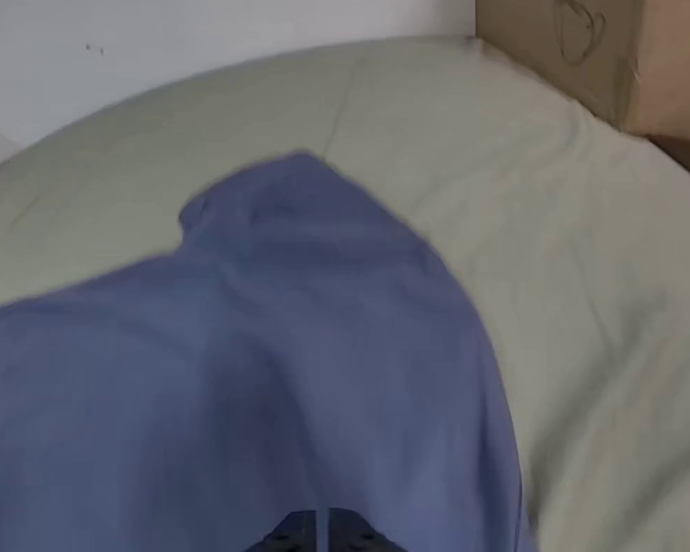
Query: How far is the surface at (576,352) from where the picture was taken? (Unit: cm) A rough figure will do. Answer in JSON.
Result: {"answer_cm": 22}
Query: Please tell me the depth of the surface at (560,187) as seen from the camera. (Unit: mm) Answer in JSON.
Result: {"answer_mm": 343}
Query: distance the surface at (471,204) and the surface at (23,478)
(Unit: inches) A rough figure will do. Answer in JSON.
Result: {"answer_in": 16}
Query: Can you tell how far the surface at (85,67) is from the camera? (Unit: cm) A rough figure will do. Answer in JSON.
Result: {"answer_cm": 80}
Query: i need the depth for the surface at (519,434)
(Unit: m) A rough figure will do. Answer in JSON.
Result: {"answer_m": 0.19}
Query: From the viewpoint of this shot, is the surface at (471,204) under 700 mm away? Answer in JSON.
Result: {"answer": true}
